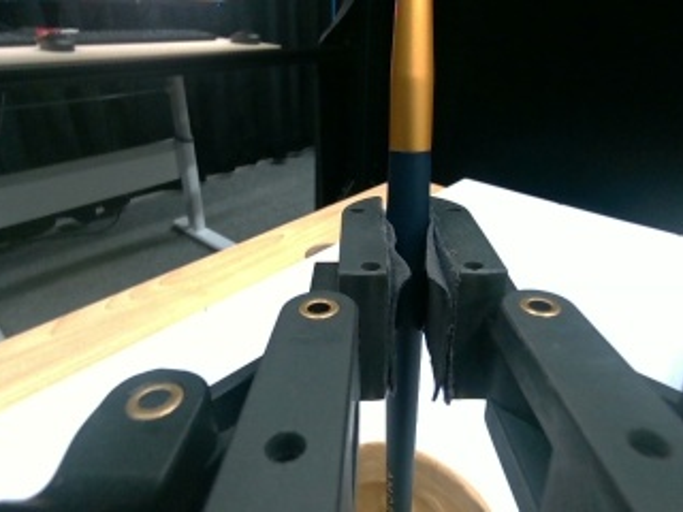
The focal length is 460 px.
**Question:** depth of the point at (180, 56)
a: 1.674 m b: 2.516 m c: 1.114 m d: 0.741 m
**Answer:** c

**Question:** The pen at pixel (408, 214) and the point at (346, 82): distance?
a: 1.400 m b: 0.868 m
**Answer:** a

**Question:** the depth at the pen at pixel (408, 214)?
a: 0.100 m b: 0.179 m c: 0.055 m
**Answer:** a

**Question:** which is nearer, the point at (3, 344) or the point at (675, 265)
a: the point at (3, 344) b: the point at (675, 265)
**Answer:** a

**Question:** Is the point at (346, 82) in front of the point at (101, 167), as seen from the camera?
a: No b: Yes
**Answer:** b

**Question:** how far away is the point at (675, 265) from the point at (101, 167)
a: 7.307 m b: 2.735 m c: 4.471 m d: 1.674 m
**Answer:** d

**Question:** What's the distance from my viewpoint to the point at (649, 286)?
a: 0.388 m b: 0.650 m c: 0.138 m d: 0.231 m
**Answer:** a

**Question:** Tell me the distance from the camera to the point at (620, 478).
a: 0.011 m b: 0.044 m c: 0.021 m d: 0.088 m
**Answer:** b

